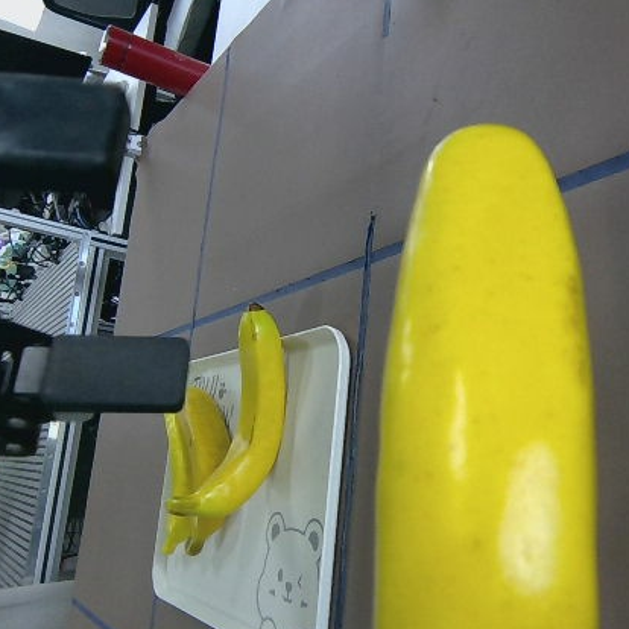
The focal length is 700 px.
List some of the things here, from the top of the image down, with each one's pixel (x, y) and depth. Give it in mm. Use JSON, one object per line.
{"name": "red cylinder", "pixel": [120, 50], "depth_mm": 1106}
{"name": "yellow banana", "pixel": [210, 433], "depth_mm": 714}
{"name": "yellow banana", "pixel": [254, 448], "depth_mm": 616}
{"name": "yellow banana", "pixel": [178, 529], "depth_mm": 746}

